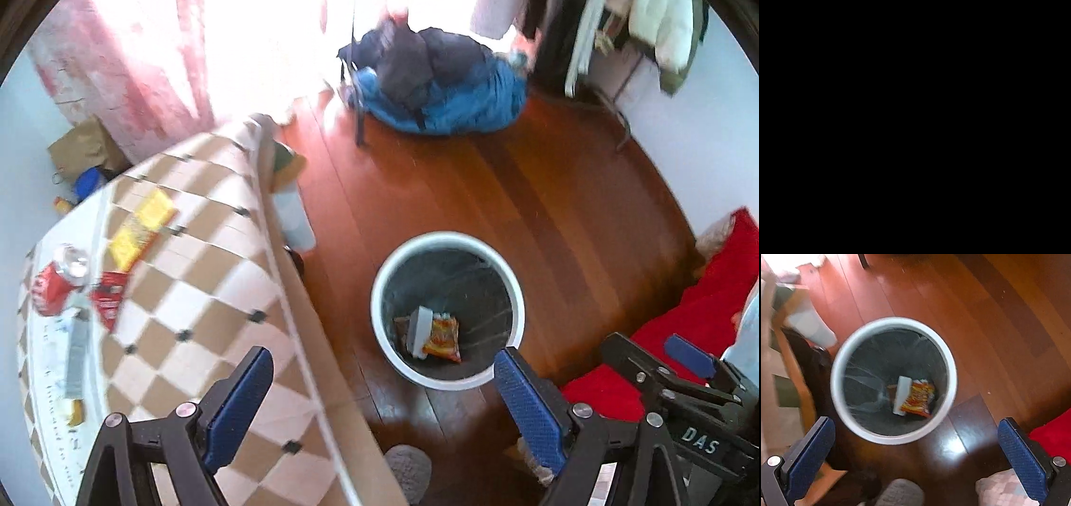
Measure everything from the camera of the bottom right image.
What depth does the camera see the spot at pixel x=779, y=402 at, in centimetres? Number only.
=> 30.4
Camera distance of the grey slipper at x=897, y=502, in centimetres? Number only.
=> 49.0
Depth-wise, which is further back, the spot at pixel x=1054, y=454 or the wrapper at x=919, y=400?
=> wrapper at x=919, y=400
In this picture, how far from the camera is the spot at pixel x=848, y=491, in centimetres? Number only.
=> 40.1
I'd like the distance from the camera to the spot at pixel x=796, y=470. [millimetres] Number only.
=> 67
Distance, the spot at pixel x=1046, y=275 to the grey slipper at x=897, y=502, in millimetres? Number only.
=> 1057
